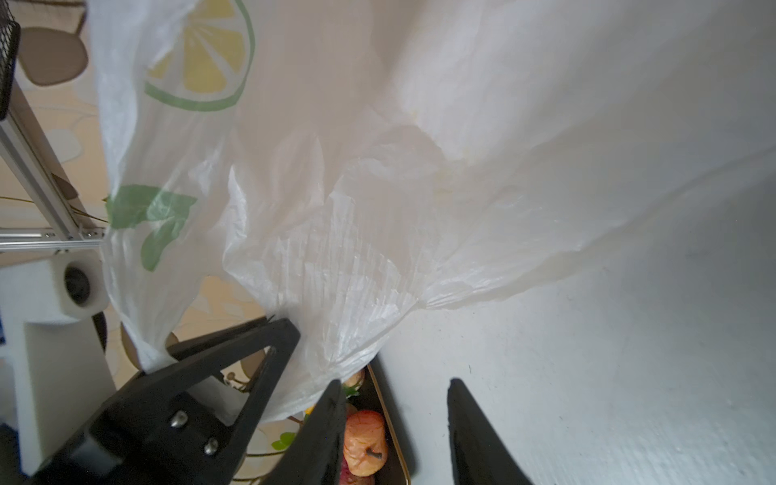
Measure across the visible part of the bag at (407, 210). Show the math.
Physical size: about 23.0 cm
Opposite edges: (109, 210), (669, 210)
Size in pixels = 669 - 109 = 560 px
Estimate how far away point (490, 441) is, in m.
0.067
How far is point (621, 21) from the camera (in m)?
0.135
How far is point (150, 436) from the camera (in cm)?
12.7
